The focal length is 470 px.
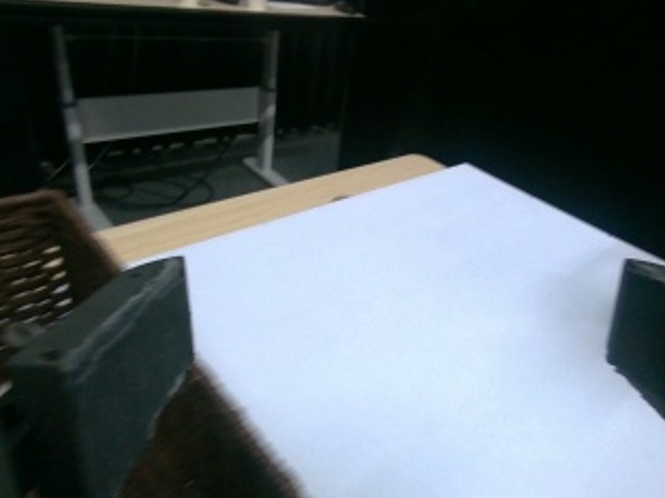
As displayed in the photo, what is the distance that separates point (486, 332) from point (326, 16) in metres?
1.20

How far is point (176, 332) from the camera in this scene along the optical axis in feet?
0.28

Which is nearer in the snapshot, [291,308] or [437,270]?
[291,308]

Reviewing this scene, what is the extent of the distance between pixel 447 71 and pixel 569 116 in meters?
0.50

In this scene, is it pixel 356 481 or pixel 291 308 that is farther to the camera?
pixel 291 308

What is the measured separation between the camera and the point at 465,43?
1422 millimetres

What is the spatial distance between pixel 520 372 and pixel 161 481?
289 mm

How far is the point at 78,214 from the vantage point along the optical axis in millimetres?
285

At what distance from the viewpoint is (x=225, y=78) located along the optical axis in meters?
2.07

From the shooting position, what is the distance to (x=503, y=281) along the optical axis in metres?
0.50

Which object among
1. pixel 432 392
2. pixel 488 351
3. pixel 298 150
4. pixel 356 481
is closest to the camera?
pixel 356 481

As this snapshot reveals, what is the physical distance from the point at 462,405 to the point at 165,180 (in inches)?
72.43

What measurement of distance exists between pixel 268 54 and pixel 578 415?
1.76m

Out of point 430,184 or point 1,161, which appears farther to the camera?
point 1,161

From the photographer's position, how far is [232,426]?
182mm

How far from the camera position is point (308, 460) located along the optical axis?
1.002ft

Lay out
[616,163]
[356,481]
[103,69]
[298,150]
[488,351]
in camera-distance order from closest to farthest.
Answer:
[356,481], [488,351], [616,163], [103,69], [298,150]

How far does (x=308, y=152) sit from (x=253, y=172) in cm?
40.3

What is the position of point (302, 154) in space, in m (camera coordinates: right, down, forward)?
(-0.150, -0.483, 2.397)

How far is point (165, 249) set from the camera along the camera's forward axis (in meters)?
0.50

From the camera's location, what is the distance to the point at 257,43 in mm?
2106

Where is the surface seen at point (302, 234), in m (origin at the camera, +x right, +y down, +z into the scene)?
(-0.033, -0.017, 0.524)

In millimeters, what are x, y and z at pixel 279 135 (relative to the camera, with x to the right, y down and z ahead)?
(-287, -618, 2549)
